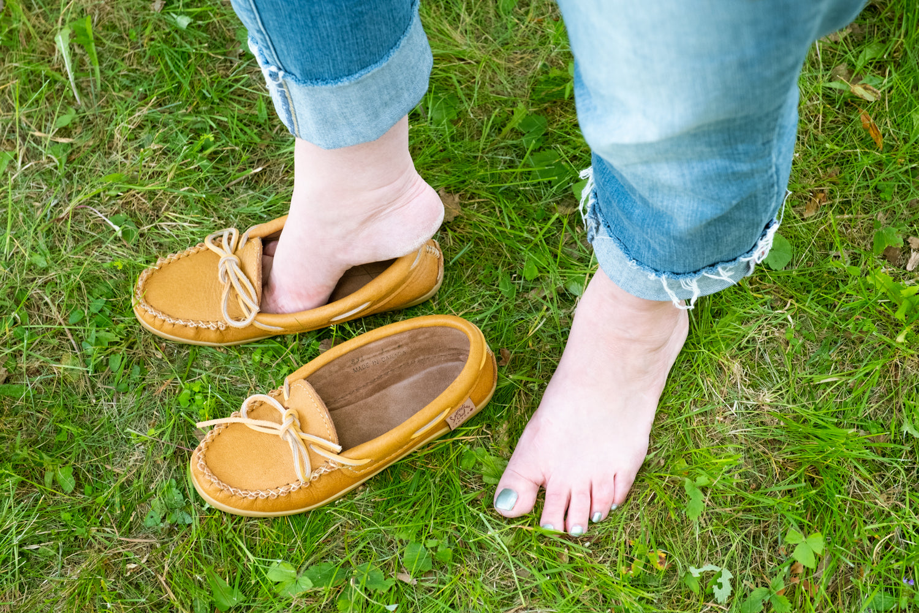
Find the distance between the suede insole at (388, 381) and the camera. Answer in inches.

23.0

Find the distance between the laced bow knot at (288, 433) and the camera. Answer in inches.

21.1

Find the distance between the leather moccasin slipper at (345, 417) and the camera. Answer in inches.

22.6

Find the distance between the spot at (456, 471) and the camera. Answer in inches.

22.8

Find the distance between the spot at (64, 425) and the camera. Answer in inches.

23.7

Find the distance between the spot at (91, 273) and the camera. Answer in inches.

25.3

